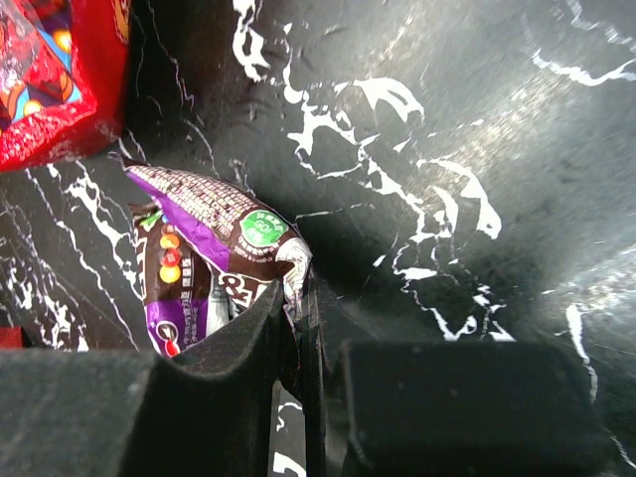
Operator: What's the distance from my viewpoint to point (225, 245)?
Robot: 5.4 inches
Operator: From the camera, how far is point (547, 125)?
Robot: 5.0 inches
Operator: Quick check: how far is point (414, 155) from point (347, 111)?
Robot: 1.4 inches
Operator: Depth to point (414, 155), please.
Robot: 5.9 inches
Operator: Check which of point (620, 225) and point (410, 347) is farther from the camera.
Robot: point (620, 225)
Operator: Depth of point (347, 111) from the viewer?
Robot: 6.3 inches
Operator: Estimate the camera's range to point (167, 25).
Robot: 8.1 inches
